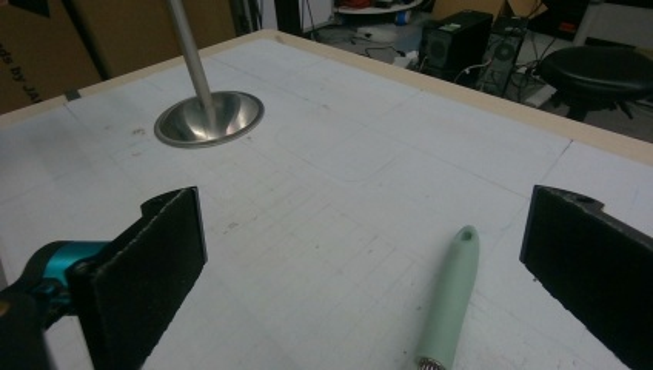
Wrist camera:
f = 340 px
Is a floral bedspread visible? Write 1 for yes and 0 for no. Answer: 0
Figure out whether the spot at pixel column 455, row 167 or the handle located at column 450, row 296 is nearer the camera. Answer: The handle located at column 450, row 296
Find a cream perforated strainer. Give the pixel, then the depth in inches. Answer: No cream perforated strainer visible
